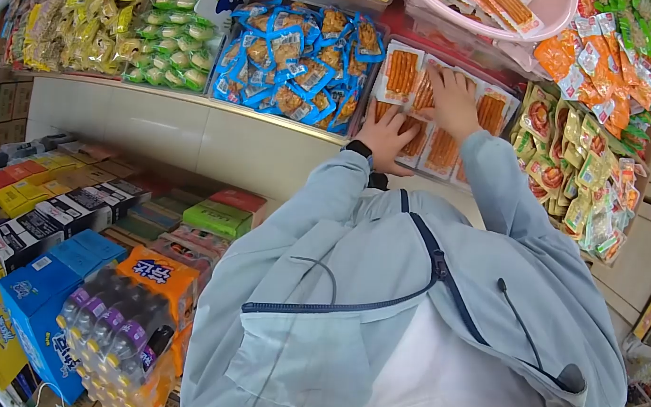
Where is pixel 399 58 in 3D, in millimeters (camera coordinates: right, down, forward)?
(134, -281, 500)

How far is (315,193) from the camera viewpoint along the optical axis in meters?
0.405

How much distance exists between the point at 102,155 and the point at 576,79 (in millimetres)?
2120

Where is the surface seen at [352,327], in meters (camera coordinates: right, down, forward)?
(0.016, 0.079, 0.174)

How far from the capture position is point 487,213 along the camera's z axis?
0.402 m

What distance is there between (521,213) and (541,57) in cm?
29.5

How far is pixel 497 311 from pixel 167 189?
1.436m

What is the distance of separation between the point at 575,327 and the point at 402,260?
0.581 feet

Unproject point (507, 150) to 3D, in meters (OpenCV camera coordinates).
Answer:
(0.289, -0.093, 0.400)

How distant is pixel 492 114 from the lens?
51.3cm

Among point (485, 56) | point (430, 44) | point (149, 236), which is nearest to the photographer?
point (485, 56)

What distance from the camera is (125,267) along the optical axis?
0.664 metres

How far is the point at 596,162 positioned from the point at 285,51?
26.10 inches

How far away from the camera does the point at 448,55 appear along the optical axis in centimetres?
50.3

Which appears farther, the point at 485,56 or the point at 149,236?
the point at 149,236

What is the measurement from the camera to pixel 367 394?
14.2 cm

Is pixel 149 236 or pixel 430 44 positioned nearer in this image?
pixel 430 44

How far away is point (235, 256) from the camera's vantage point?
0.265 meters

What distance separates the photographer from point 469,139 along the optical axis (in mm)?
430

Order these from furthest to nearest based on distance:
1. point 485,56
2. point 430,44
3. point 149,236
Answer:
point 149,236 → point 430,44 → point 485,56

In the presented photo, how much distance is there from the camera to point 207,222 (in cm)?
107.6

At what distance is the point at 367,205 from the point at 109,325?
0.611 metres
